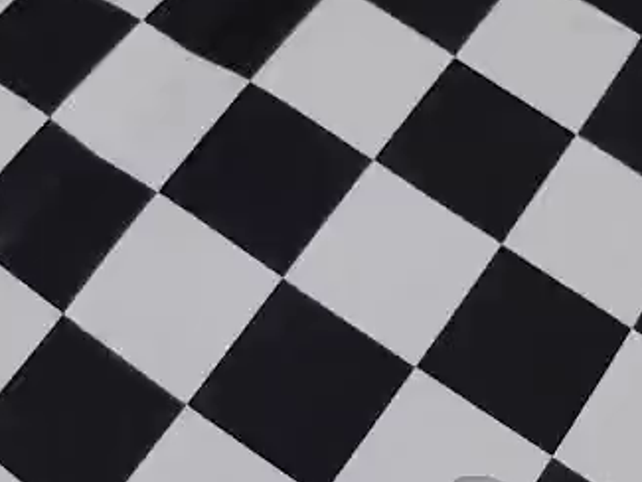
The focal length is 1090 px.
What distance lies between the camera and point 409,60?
0.148 metres

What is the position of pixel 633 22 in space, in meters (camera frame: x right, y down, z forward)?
(0.046, -0.033, 0.152)

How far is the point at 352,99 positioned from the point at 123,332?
0.044 metres

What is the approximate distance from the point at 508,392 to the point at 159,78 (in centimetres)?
6.3

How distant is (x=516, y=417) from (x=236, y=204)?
0.044 meters

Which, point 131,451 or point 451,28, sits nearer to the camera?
point 131,451

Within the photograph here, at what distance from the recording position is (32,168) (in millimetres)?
141

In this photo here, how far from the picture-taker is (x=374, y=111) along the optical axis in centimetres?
14.4

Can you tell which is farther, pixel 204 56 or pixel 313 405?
pixel 204 56

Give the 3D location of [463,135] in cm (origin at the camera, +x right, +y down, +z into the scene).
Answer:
(1.9, -1.4, 14.3)

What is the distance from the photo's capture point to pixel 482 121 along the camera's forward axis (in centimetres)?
14.4

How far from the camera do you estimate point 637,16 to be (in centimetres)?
15.2

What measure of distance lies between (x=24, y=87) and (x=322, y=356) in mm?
57

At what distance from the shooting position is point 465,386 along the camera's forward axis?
0.129 meters

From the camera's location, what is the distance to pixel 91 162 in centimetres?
14.1

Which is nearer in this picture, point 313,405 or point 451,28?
point 313,405

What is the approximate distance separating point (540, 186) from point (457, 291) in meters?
0.019

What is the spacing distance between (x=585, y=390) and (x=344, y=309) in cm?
3.1

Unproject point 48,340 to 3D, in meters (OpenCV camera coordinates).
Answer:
(-0.034, 0.012, 0.131)

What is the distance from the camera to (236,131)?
14.3 centimetres

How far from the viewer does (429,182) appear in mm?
140
